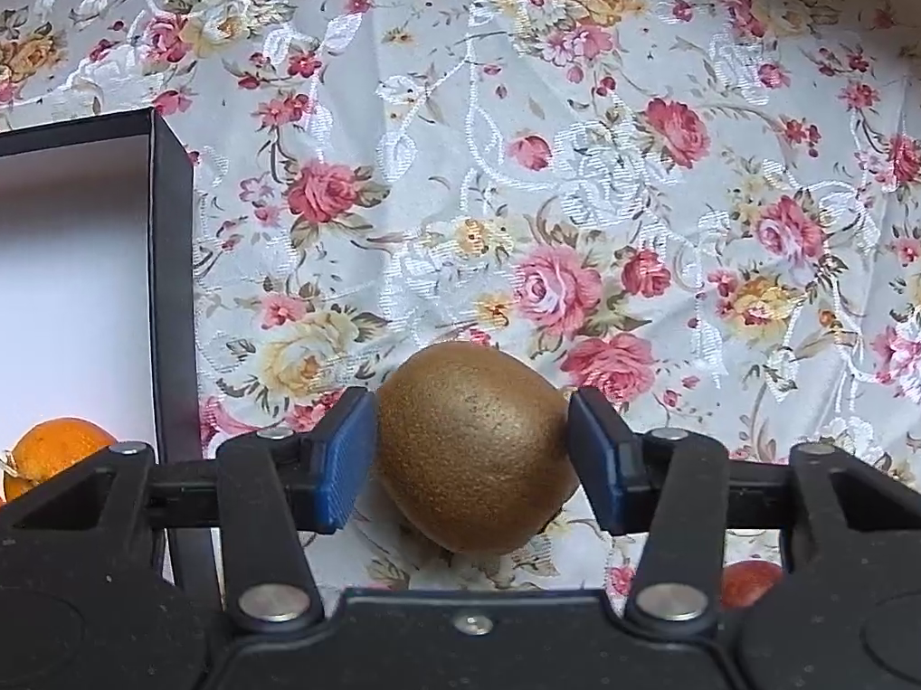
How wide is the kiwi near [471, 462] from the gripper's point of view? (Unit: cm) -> Best guess: 4.9 centimetres.
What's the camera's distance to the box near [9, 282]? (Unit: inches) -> Roughly 7.3 inches.
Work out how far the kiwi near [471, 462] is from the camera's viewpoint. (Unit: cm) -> About 13.8 centimetres from the camera.
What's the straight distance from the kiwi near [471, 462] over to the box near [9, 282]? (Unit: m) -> It's about 0.165 metres.
